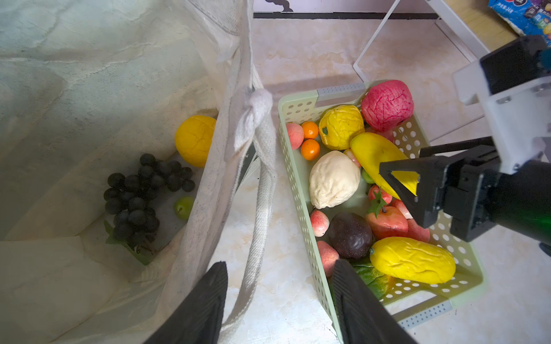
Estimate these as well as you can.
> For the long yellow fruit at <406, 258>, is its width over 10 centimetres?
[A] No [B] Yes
[A] No
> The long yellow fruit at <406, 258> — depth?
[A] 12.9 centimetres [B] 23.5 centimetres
[B] 23.5 centimetres
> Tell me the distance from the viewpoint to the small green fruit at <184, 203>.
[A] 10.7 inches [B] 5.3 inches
[A] 10.7 inches
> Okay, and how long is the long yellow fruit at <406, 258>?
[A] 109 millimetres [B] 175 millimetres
[A] 109 millimetres
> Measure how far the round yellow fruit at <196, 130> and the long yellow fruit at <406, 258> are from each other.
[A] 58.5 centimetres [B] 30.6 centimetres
[B] 30.6 centimetres
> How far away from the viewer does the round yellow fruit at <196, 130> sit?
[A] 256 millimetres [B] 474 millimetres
[A] 256 millimetres
